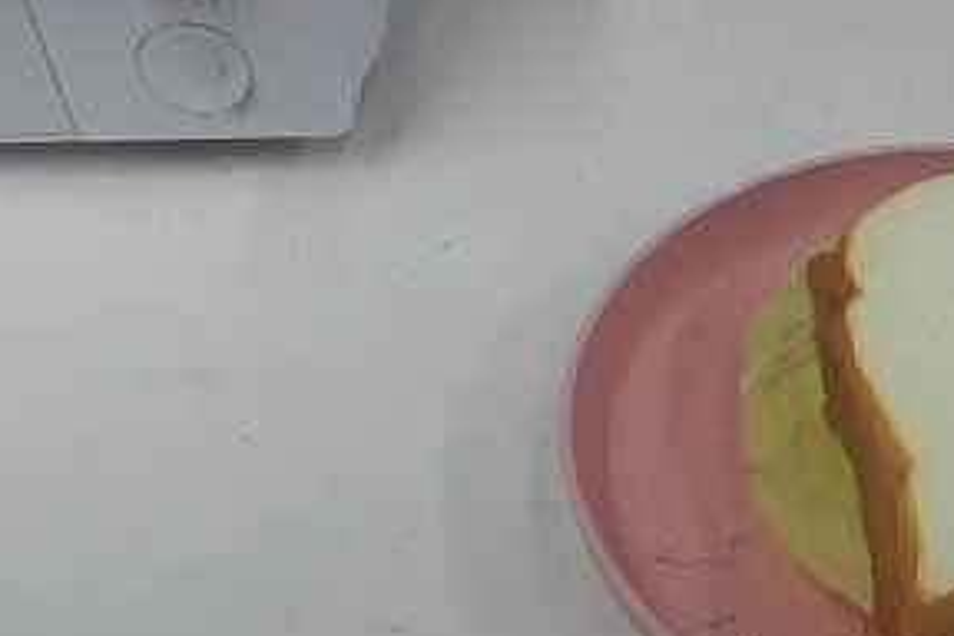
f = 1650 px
Looking through the camera, the round button at column 197, row 67 is about 0.520 m away.
Looking through the camera, the pink plate is about 0.429 m away.
The actual distance between the round button at column 197, row 67 and the pink plate at column 697, row 564 is close to 0.227 m.
The round button at column 197, row 67 is roughly 0.035 m across.
